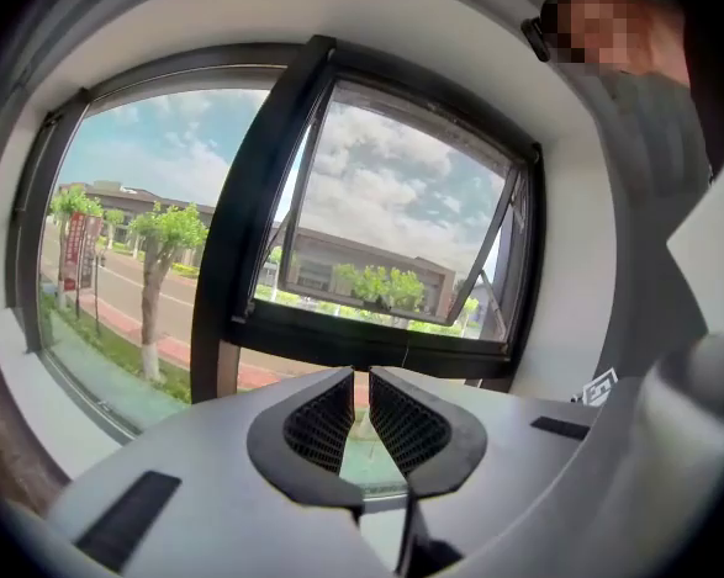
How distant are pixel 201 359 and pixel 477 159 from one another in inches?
42.50

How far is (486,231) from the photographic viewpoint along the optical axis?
64.4cm

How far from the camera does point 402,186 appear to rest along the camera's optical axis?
22.41 inches

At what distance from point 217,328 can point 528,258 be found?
96.3cm

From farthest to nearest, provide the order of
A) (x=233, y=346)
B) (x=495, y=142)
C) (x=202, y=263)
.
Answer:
1. (x=495, y=142)
2. (x=233, y=346)
3. (x=202, y=263)

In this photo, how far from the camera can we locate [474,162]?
0.560 m

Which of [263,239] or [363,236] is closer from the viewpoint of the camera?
[263,239]

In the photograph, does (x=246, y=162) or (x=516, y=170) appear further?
(x=516, y=170)

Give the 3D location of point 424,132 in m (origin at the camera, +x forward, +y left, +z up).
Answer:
(0.508, -0.222, 0.543)

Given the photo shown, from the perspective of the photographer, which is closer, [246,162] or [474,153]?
[246,162]

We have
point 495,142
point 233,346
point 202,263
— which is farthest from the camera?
point 495,142

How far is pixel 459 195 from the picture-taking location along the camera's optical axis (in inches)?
23.14

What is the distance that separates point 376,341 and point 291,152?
50.7 centimetres

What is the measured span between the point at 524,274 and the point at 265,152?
86.9cm

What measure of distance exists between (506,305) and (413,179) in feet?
1.833

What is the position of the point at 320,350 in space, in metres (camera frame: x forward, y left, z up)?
(0.421, 0.098, -0.145)

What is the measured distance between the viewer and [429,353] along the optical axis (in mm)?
484

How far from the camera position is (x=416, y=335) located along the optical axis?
0.482 metres

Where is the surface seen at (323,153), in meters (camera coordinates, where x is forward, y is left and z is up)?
(0.511, 0.124, 0.440)

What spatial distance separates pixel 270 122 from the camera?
316 millimetres

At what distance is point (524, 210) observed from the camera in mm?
546

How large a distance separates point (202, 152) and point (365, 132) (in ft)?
1.735

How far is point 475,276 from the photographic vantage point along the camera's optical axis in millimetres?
725
